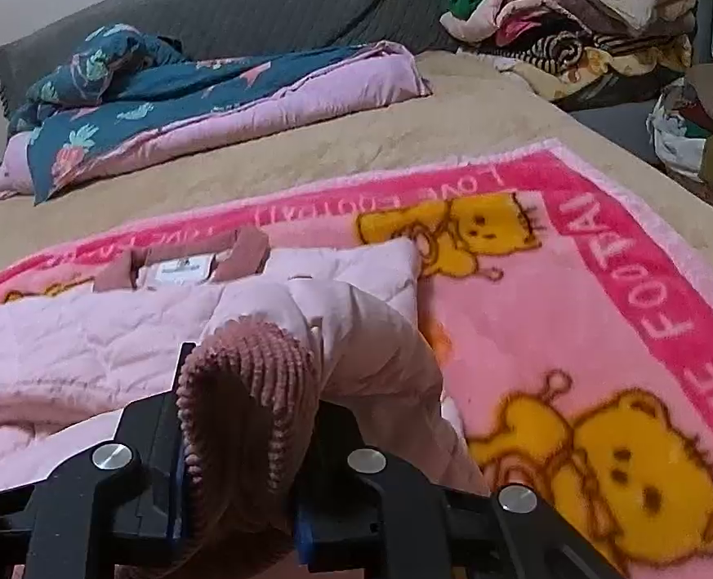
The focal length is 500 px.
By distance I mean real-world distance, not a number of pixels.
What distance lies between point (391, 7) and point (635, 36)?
979 millimetres

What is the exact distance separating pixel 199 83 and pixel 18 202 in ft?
2.424

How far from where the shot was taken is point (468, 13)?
1542mm

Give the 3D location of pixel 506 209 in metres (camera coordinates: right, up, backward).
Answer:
(0.186, 0.092, -0.588)

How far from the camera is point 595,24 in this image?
4.433ft

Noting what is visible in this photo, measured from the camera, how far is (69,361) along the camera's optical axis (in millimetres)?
384

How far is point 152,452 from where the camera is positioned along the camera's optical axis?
3.10 inches

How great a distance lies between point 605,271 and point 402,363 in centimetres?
42.6

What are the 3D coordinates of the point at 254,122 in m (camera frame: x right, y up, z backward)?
(-0.258, 0.437, -1.240)

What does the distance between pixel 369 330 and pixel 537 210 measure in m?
0.523

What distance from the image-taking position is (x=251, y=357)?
83 mm

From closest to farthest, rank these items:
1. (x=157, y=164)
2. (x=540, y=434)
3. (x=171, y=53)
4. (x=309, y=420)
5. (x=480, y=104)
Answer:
(x=309, y=420) < (x=540, y=434) < (x=480, y=104) < (x=157, y=164) < (x=171, y=53)

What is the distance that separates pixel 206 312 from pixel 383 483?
0.370 metres

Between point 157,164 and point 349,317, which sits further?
point 157,164

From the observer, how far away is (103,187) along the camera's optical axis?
1240 millimetres

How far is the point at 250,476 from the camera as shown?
0.084 meters

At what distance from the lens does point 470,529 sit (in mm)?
74

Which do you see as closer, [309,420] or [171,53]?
[309,420]

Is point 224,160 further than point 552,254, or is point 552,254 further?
point 224,160

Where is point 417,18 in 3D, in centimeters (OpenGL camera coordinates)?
(29.6, 107.0, -181.1)

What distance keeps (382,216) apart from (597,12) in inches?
51.22

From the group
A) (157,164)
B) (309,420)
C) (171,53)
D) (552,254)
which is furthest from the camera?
(171,53)

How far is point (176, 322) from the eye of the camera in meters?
0.414
